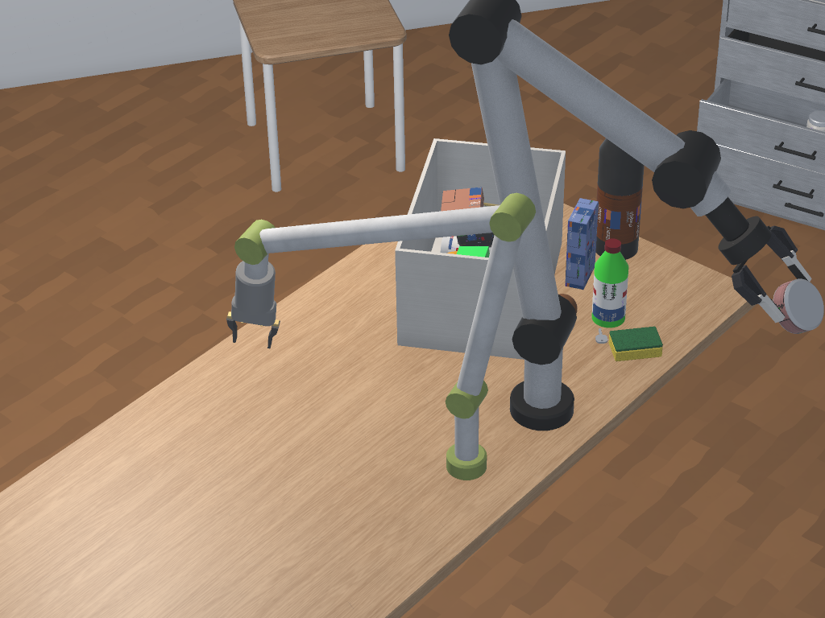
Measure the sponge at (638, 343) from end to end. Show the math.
Actual span: about 9.5 cm
Endpoints: (610, 346), (660, 341)
Span in the image = sqrt((660 - 610)^2 + (346 - 341)^2) = 50 px
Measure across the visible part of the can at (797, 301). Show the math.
Actual span: about 8.2 cm
Endpoints: (792, 281), (806, 330)
Span in the image = sqrt((806 - 792)^2 + (330 - 281)^2) = 51 px
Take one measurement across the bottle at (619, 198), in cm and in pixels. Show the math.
Actual span: about 8.4 cm
Endpoints: (597, 197), (641, 200)
Span in the image = sqrt((641 - 597)^2 + (200 - 197)^2) = 44 px
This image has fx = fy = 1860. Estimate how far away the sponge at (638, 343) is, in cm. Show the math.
Depth = focal length * actual span / span in the image = 1860 * 9.5 / 50 = 353.4 cm
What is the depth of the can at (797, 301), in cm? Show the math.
Depth = focal length * actual span / span in the image = 1860 * 8.2 / 51 = 299.1 cm
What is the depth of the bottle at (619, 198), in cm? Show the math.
Depth = focal length * actual span / span in the image = 1860 * 8.4 / 44 = 355.1 cm
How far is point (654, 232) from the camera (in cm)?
529.3
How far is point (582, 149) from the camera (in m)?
5.645
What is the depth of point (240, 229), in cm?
533.7
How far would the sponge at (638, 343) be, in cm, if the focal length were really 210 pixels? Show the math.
Depth = focal length * actual span / span in the image = 210 * 9.5 / 50 = 39.9 cm
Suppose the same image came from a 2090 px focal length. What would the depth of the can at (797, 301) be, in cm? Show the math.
Depth = focal length * actual span / span in the image = 2090 * 8.2 / 51 = 336.0 cm
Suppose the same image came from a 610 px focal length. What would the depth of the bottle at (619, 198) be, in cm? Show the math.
Depth = focal length * actual span / span in the image = 610 * 8.4 / 44 = 116.5 cm
